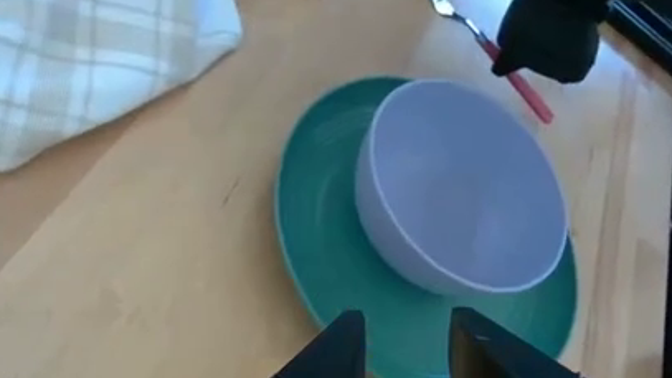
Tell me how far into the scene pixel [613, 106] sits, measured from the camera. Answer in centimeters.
60.6 centimeters
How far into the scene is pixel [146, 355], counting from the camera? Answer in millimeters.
284 millimeters
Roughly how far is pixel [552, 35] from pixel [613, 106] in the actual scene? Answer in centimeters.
29.8 centimeters
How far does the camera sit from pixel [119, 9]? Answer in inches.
13.0 inches
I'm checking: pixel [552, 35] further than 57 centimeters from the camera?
no
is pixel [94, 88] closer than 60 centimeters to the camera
yes
